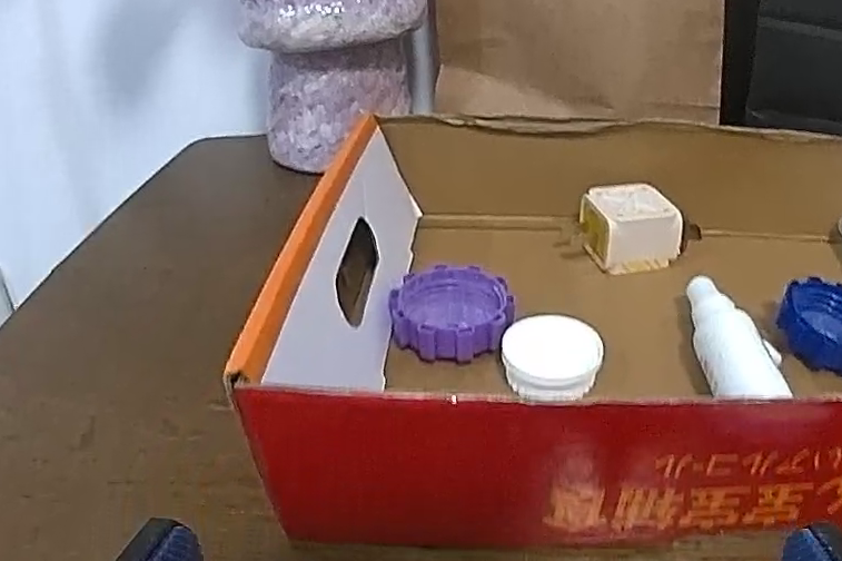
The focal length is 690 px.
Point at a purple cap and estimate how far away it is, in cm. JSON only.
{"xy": [453, 313], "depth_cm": 28.8}
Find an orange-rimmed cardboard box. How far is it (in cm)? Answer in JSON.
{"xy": [373, 443], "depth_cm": 18.2}
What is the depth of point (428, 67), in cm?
52.0
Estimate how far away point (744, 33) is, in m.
0.40
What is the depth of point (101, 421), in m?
0.26
